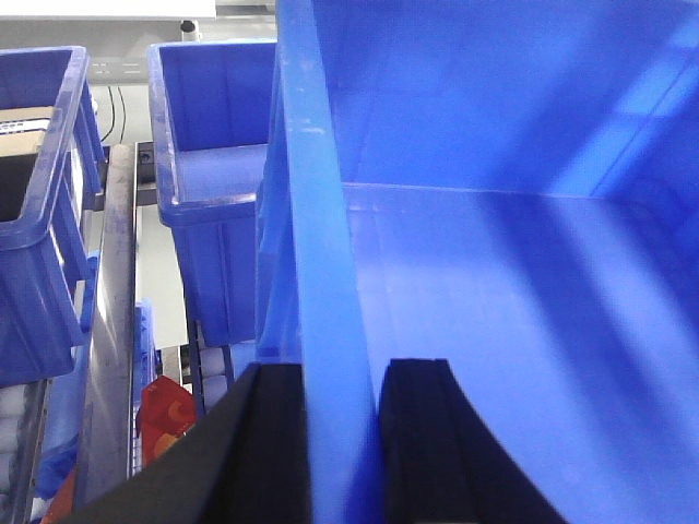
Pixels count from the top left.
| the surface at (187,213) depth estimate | 428 mm |
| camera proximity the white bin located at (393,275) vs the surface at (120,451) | not in the image |
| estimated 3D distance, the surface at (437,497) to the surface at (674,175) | 388 mm |
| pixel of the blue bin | (318,218) |
